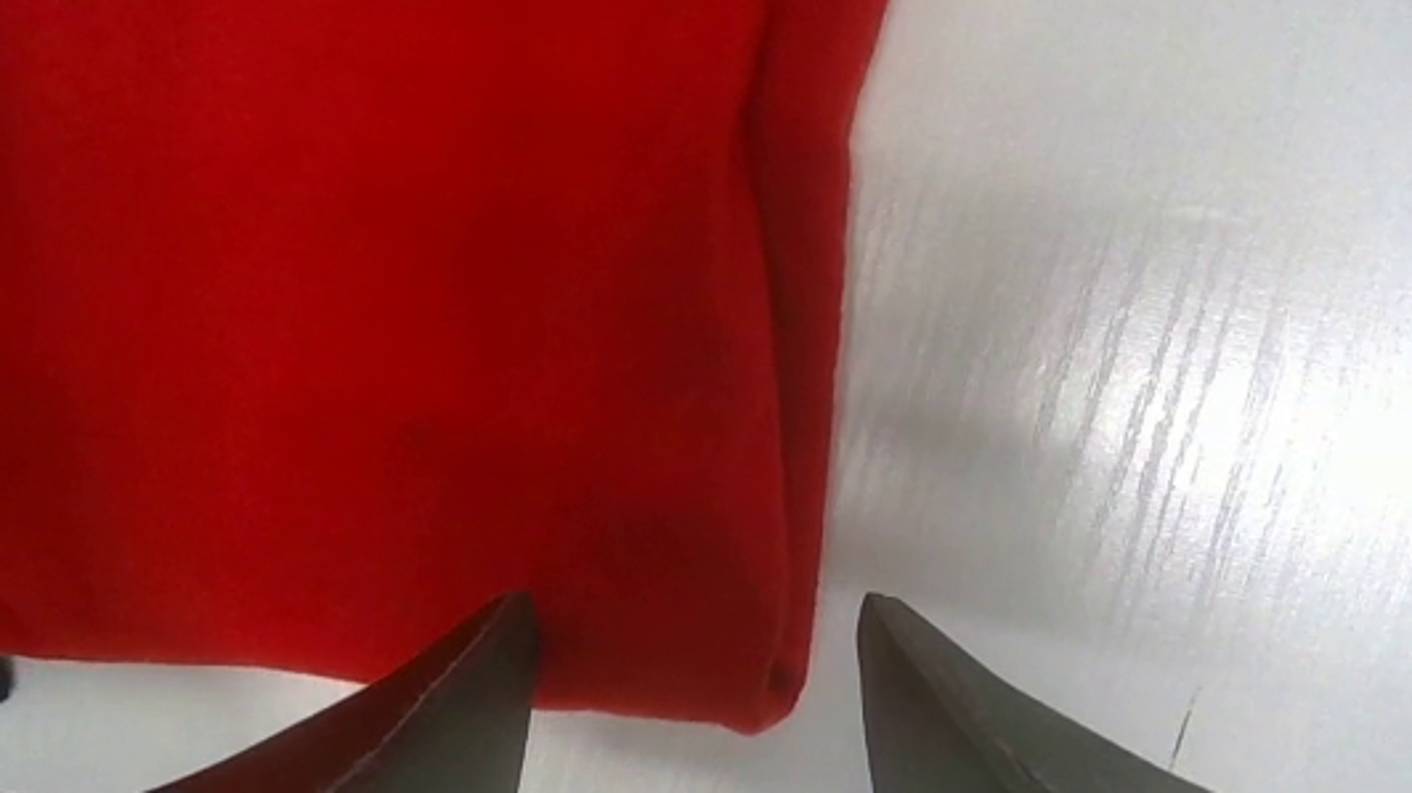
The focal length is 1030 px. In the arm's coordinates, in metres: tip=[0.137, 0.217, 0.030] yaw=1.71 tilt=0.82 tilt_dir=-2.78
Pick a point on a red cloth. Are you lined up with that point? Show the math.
Red cloth: pixel (356, 224)
Going straight down, the gripper lands at: (701, 604)
Gap right in the picture ≈ -0.055 m
Gap up in the picture ≈ 0.059 m
Picture right, in the arm's axes = (cos(yaw), sin(yaw)) = (cos(1.71), sin(1.71)) = (-0.139, 0.990)
Picture up, in the arm's axes = (-sin(yaw), cos(yaw)) = (-0.990, -0.139)
Move = gap right * picture right + gap up * picture up = -0.055 * (-0.139, 0.990) + 0.059 * (-0.990, -0.139) = (-0.051, -0.063) m
Goal = tip + move = (0.137, 0.217) + (-0.051, -0.063) = (0.086, 0.154) m
Length of the move = sqrt((-0.051)^2 + (-0.063)^2) = 0.081 m
Lined up (within 0.02 m)? 0.081 >= 0.02, so no
